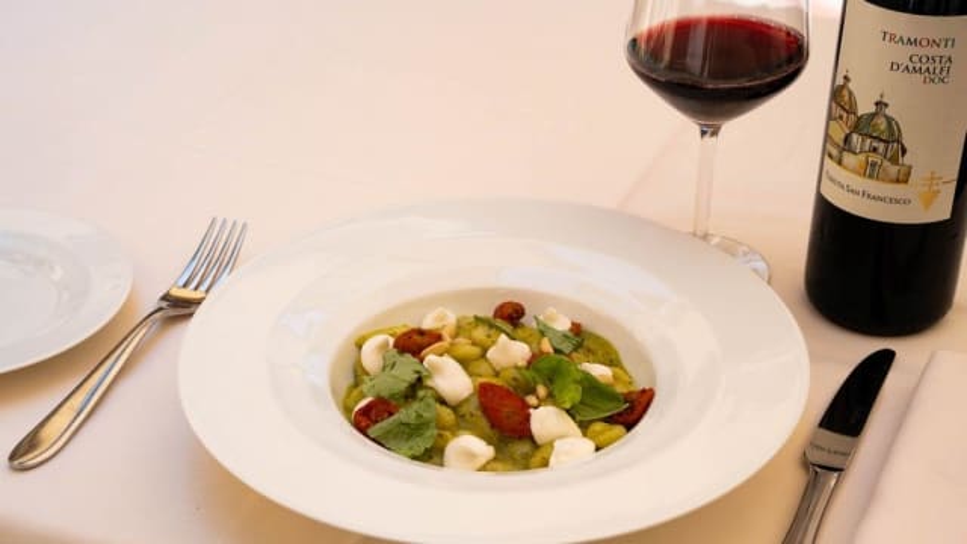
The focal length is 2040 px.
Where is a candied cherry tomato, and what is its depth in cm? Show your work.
Location: (505, 410)
Edges: (479, 384), (529, 435)
Size in the image = sqrt((529 - 479)^2 + (435 - 384)^2) = 71 px
True size ≈ 3.1 cm
Depth = focal length * true size / size in the image = 2040 * 3.1 / 71 = 89.1 cm
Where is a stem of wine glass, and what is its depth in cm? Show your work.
Location: (704, 177)
Edges: (698, 238), (709, 124)
Size in the image = sqrt((709 - 698)^2 + (238 - 124)^2) = 115 px
True size ≈ 5.7 cm
Depth = focal length * true size / size in the image = 2040 * 5.7 / 115 = 101.1 cm
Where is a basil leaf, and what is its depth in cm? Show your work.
Location: (577, 389)
Edges: (534, 361), (615, 413)
Size in the image = sqrt((615 - 534)^2 + (413 - 361)^2) = 96 px
True size ≈ 4.2 cm
Depth = focal length * true size / size in the image = 2040 * 4.2 / 96 = 89.2 cm
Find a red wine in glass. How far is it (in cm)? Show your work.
Location: (716, 62)
Edges: (630, 65), (804, 61)
Size in the image = sqrt((804 - 630)^2 + (65 - 61)^2) = 174 px
True size ≈ 8.3 cm
Depth = focal length * true size / size in the image = 2040 * 8.3 / 174 = 97.3 cm
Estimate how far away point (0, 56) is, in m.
1.29
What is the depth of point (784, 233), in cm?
108.9
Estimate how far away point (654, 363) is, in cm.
93.7
